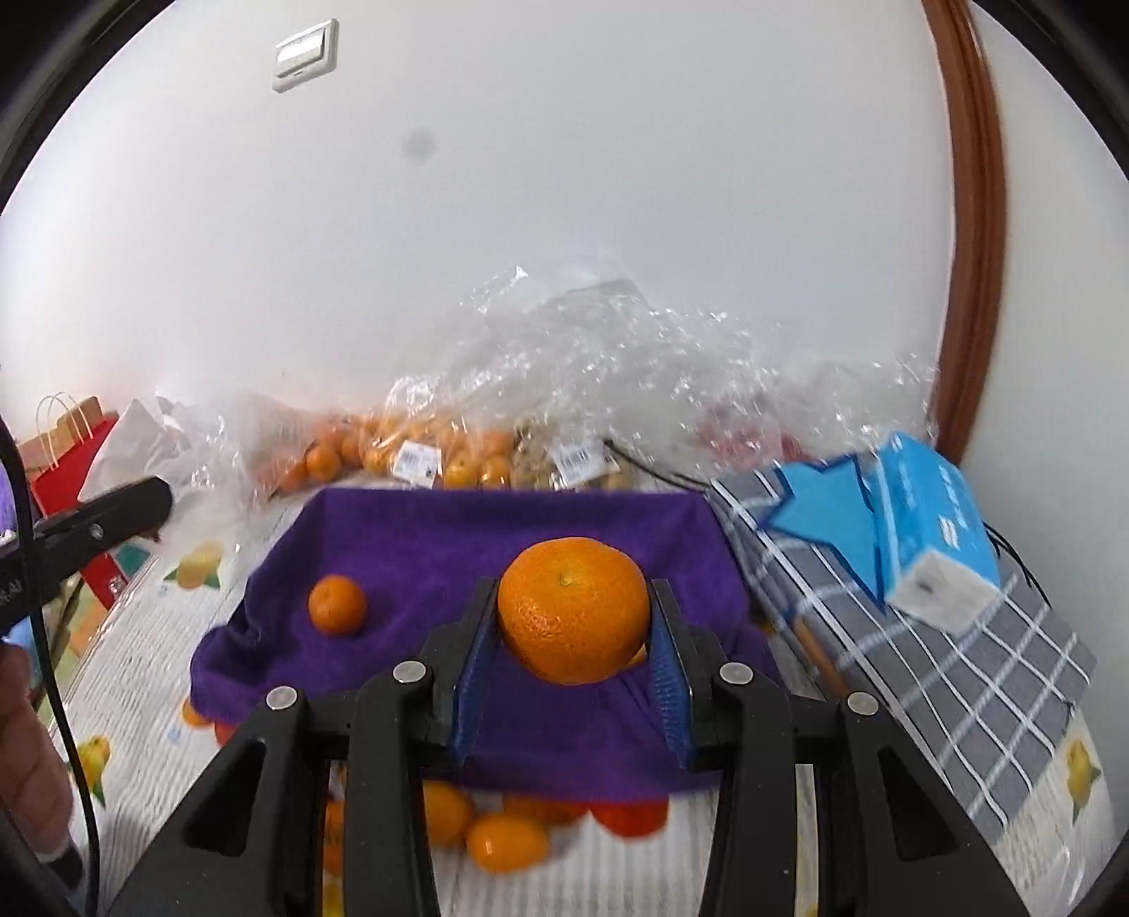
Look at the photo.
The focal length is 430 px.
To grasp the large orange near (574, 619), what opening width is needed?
3.8 centimeters.

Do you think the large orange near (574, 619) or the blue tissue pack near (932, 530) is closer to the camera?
The large orange.

